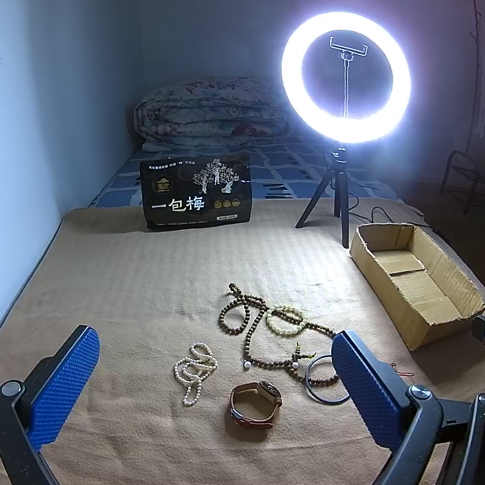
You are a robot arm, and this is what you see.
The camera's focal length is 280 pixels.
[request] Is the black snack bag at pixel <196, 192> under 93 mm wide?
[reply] No
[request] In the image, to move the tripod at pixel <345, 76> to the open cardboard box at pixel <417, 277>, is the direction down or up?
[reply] Down
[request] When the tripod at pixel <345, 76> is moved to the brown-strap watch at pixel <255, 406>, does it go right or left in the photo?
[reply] Left
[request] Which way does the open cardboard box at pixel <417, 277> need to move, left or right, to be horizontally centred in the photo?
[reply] Left
